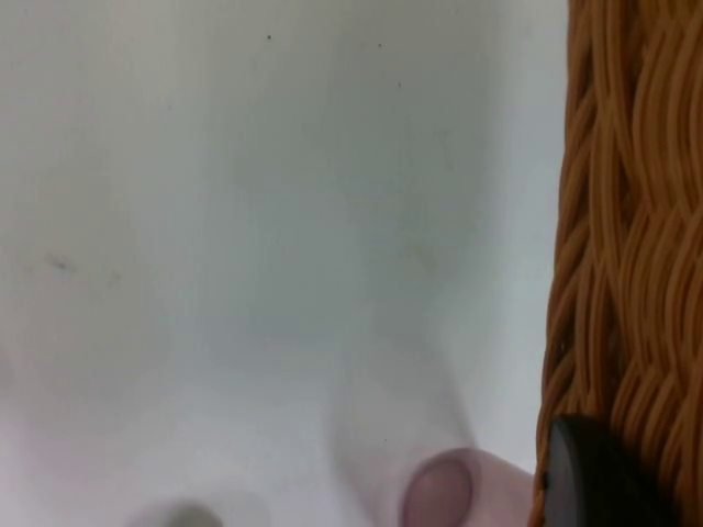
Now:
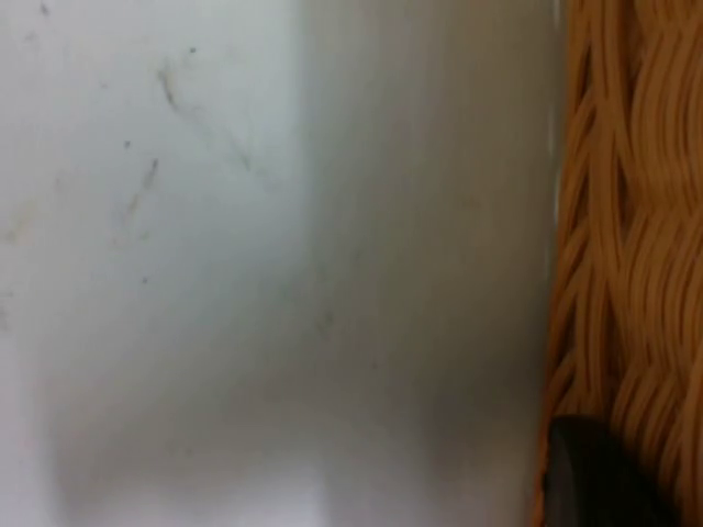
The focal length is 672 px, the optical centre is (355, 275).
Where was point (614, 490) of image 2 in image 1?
on the gripper
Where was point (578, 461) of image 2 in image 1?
on the gripper
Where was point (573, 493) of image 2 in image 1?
on the gripper
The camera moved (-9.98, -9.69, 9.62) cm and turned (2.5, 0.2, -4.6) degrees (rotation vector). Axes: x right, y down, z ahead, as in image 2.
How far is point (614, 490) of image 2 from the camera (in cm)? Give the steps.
Same point in image 1: it moves with the camera, so can't triangulate
Depth by eye ~ 11.2 cm
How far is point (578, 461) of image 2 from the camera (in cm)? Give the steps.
Same point in image 1: it moves with the camera, so can't triangulate
Depth by eye ~ 12.1 cm
